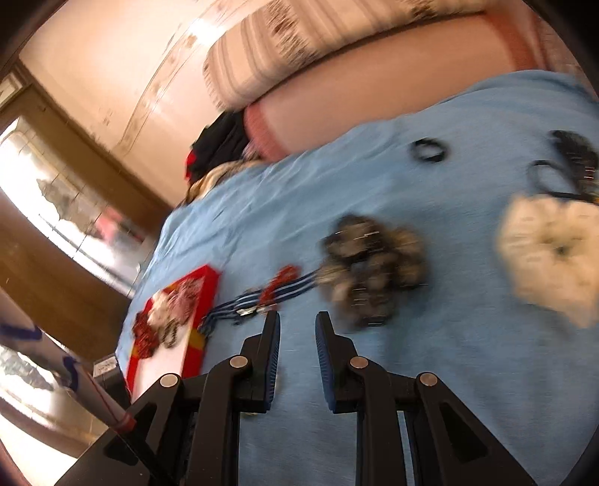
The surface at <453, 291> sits 158 millimeters from the camera.
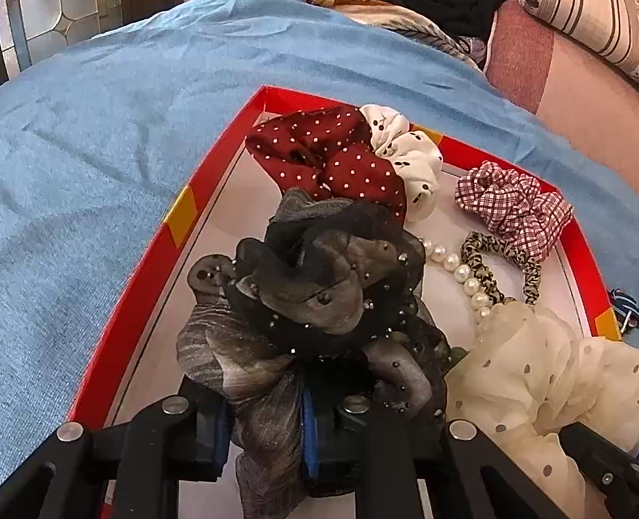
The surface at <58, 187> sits 169 millimeters from the camera.
